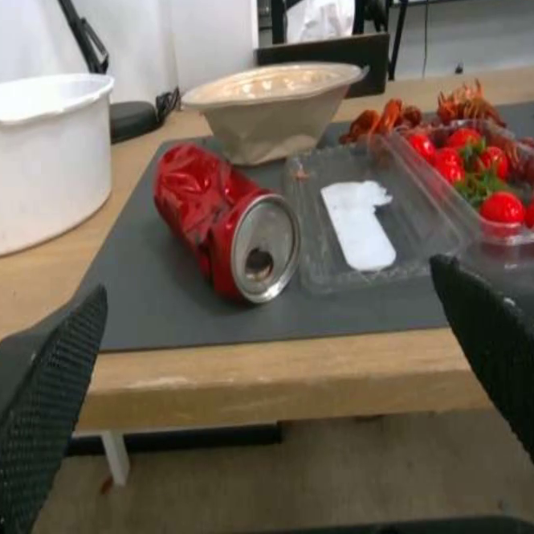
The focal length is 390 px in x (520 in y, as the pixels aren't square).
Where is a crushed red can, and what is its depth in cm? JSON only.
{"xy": [238, 226], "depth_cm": 23.3}
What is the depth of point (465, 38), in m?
2.609
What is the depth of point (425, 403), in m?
0.203
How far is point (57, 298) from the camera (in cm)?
29.6
